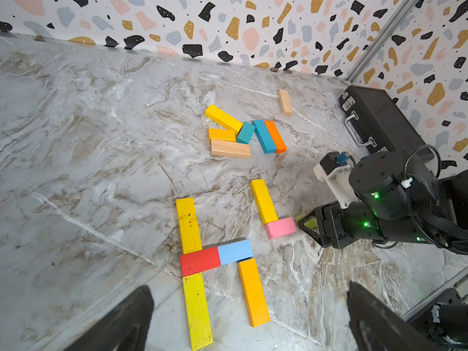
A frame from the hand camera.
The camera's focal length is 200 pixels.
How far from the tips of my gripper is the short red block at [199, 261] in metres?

around 0.239 m

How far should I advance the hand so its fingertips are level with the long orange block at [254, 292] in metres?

around 0.146 m

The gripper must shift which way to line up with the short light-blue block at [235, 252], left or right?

left

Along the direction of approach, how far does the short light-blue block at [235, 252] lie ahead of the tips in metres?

around 0.187 m

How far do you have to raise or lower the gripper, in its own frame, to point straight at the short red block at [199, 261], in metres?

0.157 m down

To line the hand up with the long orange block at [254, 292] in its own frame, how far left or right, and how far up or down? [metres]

0.009 m to the right, 0.203 m down

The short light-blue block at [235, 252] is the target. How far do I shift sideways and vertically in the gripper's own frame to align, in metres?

0.024 m to the left, 0.163 m down

